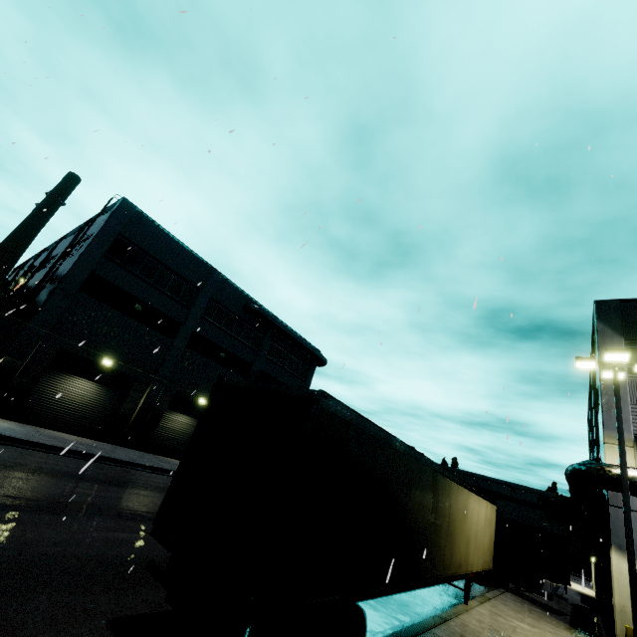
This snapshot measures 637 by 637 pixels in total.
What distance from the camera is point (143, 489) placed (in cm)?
1355

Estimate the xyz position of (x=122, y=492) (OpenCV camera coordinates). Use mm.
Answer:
(-7417, 6586, 12078)

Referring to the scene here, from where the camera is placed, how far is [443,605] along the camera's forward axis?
452 inches

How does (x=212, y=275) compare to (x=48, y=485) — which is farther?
(x=212, y=275)

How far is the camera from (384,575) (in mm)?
6297

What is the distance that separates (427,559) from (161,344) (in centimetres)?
2193

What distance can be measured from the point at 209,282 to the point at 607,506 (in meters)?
27.6

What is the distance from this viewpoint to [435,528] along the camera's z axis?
28.1ft

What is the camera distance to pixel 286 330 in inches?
1277

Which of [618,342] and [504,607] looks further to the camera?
[618,342]

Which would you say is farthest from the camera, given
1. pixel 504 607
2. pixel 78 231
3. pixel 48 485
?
pixel 78 231

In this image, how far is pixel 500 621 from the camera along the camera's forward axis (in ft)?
35.6

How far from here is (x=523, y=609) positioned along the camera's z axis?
45.1ft

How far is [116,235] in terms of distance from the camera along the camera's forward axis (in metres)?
21.6

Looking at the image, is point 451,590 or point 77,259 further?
point 77,259

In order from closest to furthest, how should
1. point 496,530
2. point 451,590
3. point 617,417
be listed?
point 617,417 < point 451,590 < point 496,530

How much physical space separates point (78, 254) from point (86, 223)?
858 centimetres

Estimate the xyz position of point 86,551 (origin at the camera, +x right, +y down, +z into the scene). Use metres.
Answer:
(-4.94, 4.96, 6.77)

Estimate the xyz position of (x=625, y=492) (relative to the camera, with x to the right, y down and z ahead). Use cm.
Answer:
(1039, 588, 1078)

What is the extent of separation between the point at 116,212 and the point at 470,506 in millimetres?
25739

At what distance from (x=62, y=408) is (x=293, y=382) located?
20.2 meters

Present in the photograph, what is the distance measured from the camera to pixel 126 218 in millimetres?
22078

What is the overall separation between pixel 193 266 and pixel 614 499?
2851 centimetres
